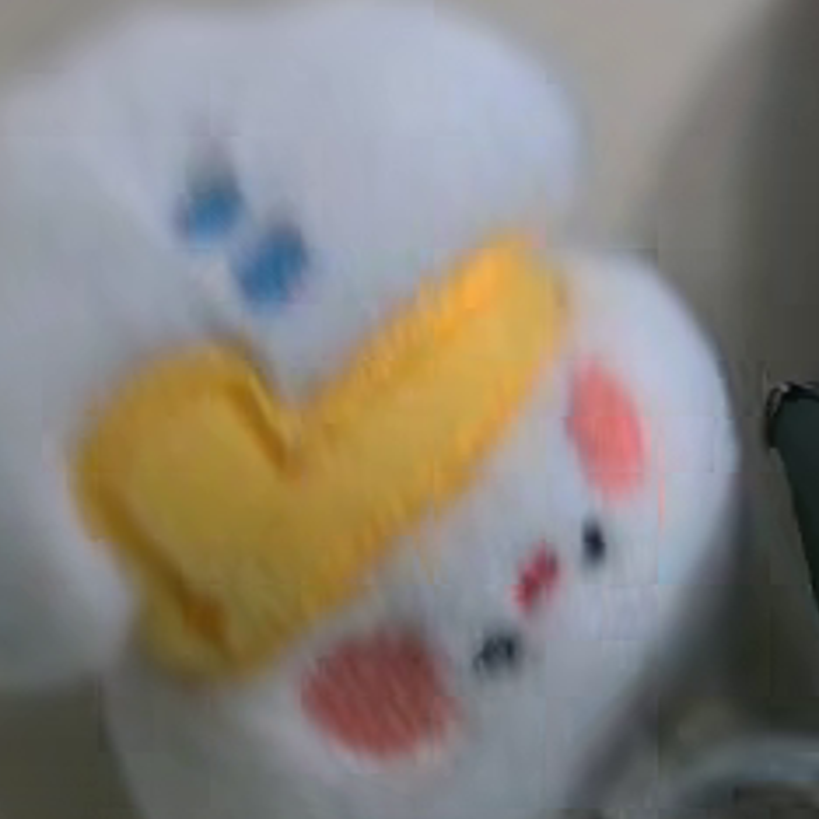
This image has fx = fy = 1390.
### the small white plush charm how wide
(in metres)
0.066

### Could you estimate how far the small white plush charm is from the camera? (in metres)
0.094

